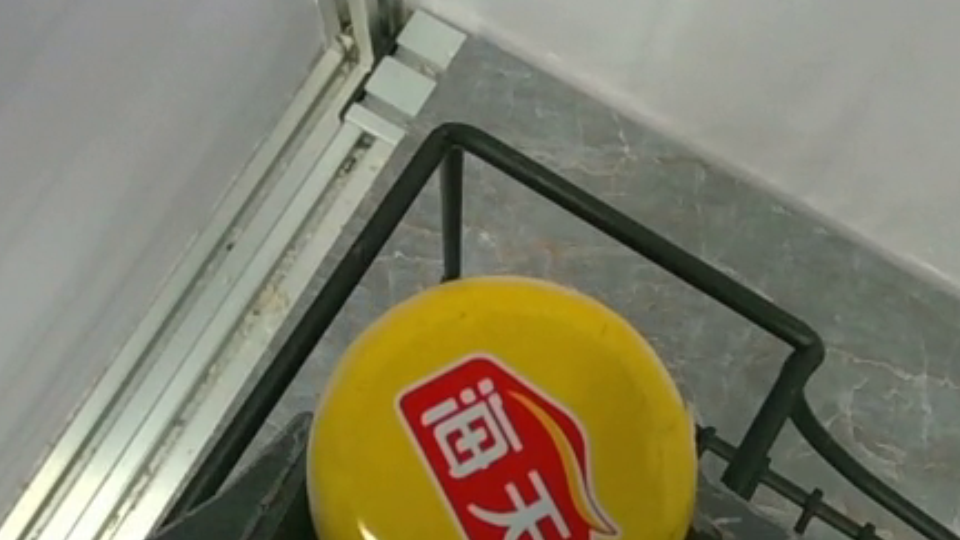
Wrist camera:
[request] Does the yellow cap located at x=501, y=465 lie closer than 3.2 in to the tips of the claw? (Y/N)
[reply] Y
